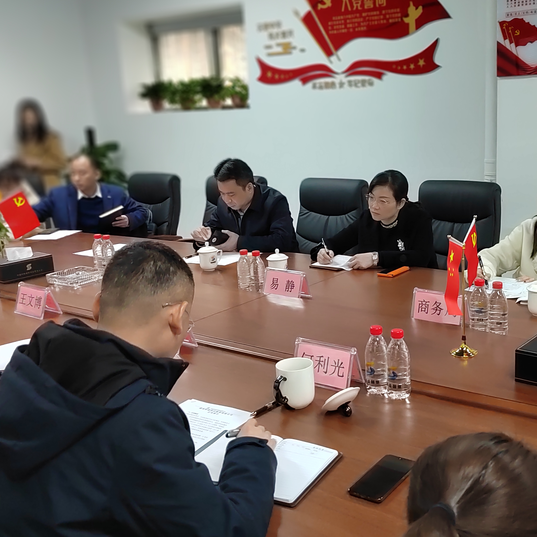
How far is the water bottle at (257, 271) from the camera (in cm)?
253.9
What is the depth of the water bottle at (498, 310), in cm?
211.1
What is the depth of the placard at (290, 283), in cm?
266.7
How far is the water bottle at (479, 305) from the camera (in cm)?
199.0
